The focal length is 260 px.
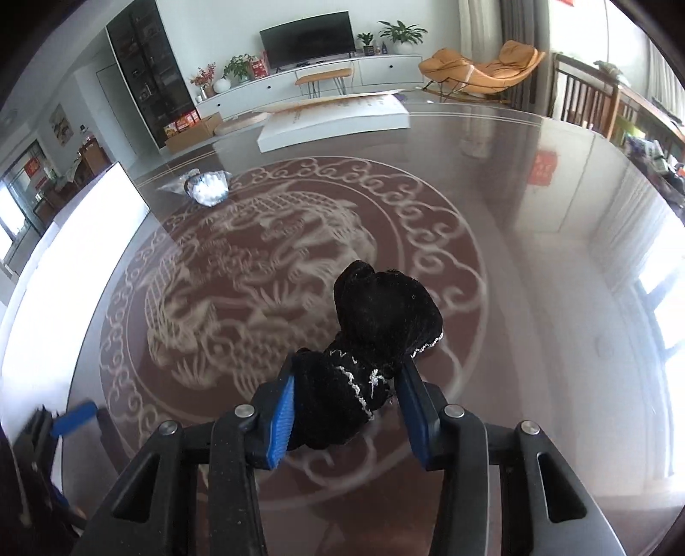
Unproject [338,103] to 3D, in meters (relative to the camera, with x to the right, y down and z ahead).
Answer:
(-0.013, -0.285, 0.318)

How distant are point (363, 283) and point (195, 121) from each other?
3.172 meters

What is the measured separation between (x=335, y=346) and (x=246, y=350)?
7.3cm

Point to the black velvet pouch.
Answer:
[377,342]

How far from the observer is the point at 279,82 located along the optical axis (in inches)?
75.00

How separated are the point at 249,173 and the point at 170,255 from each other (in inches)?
5.38

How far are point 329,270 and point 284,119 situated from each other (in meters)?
0.293

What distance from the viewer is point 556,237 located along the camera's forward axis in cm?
15.9

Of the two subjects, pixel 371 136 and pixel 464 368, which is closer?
pixel 464 368

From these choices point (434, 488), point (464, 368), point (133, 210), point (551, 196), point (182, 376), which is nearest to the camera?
point (434, 488)

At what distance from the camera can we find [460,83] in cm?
120.6

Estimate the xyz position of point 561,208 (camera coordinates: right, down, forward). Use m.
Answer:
(0.201, -0.081, 0.175)

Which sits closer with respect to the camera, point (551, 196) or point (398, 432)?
point (398, 432)

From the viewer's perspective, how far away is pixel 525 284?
0.143 m

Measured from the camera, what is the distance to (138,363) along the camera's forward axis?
156 millimetres

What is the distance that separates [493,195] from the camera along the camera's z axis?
193 mm

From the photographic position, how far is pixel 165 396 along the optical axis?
5.45 inches

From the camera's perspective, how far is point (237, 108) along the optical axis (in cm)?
209.7
